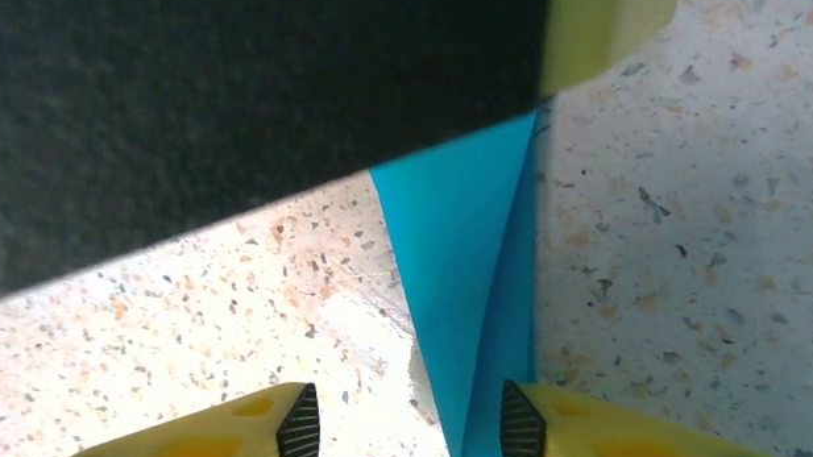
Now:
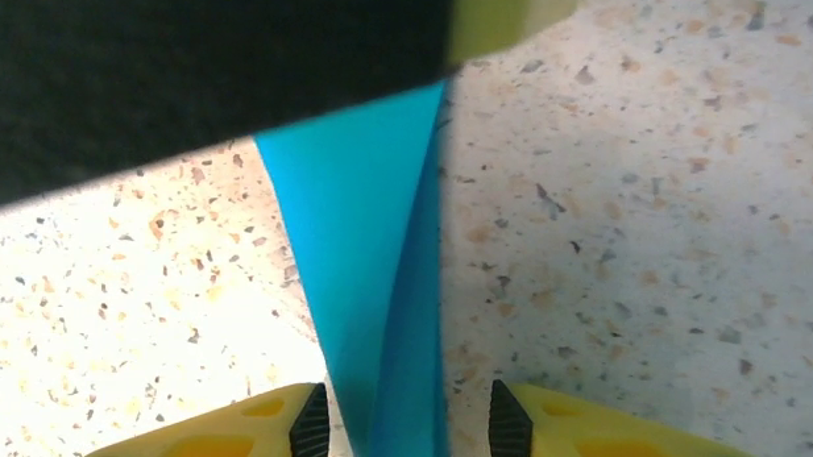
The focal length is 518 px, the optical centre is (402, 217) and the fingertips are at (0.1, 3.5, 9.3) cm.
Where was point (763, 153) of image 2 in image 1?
out of view
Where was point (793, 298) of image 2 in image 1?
out of view
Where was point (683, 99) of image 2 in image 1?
[802, 94]
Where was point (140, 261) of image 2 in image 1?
[263, 262]
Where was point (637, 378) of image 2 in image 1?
[752, 388]
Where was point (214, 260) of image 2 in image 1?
[327, 262]
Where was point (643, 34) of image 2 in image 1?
[755, 29]
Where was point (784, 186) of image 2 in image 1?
out of view
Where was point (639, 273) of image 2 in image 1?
[754, 278]
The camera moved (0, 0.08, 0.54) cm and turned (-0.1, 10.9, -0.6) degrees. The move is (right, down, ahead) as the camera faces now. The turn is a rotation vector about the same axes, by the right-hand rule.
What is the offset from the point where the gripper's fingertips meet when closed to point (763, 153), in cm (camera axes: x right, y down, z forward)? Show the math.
In image 1: out of view, so can't triangulate
Estimated depth ≈ 8.3 cm
Right of the camera = (x - centre x) · depth / focal length = (763 - 402) · 8.3 / 518 = 5.8 cm
Down from the camera = (y - centre y) · depth / focal length = (153 - 217) · 8.3 / 518 = -1.0 cm
Offset = (right, down, depth) - fingertips = (5.8, -1.0, 8.3) - (0.1, 3.5, 9.3) = (5.7, -4.5, -1.0) cm
If I closed now, would that point be between the fingertips? no
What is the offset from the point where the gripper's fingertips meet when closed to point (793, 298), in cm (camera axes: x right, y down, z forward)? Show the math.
In image 1: out of view, so can't triangulate
Estimated depth ≈ 8.3 cm
Right of the camera = (x - centre x) · depth / focal length = (793 - 402) · 8.3 / 518 = 6.3 cm
Down from the camera = (y - centre y) · depth / focal length = (298 - 217) · 8.3 / 518 = 1.3 cm
Offset = (right, down, depth) - fingertips = (6.3, 1.3, 8.3) - (0.1, 3.5, 9.3) = (6.2, -2.2, -1.0) cm
If I closed now, would that point be between the fingertips? no
